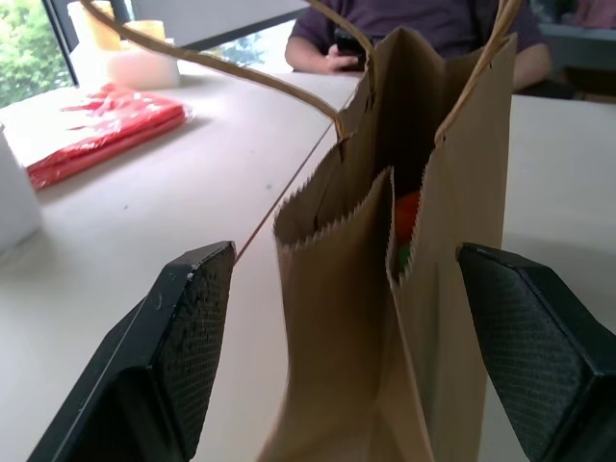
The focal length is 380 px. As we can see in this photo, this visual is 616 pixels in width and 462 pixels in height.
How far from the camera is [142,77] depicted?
1.910 ft

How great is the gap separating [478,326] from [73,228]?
337 mm

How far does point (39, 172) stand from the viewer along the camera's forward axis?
364 mm

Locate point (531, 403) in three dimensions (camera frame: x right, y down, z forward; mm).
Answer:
(41, 32, 70)

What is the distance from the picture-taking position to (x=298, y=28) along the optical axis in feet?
3.538

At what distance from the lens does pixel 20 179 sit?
30.3 centimetres

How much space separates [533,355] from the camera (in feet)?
0.226

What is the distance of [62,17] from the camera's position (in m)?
0.893

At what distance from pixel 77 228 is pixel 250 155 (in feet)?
0.619

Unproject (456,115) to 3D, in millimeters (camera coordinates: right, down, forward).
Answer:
(39, -31, 99)

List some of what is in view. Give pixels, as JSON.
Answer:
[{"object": "plush toys", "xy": [405, 229]}]

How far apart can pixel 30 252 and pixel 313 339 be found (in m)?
0.305

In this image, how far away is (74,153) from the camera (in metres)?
0.388

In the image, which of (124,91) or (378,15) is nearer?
(124,91)

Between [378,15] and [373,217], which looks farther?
[378,15]

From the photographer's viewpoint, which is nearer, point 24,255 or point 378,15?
point 24,255

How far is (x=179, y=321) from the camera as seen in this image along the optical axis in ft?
0.214
